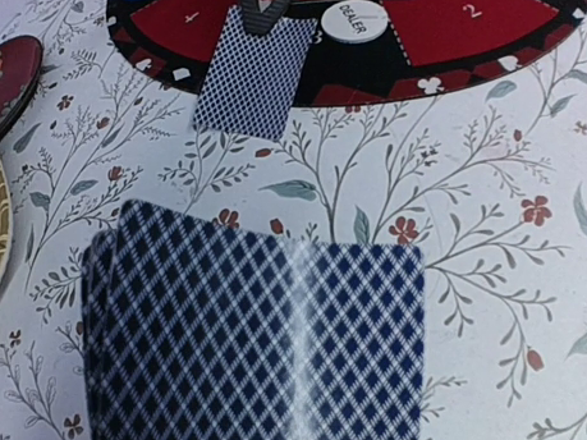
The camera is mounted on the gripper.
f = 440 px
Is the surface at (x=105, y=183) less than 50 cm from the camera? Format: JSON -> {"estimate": true}
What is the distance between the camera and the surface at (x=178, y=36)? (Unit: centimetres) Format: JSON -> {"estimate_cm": 31.9}
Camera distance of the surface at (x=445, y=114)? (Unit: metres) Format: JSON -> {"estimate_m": 0.241}
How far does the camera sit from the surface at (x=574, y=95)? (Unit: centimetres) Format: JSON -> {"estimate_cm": 23.0}
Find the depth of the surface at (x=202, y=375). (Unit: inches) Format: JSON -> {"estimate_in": 2.5}
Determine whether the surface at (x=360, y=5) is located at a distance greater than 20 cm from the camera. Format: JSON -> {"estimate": true}
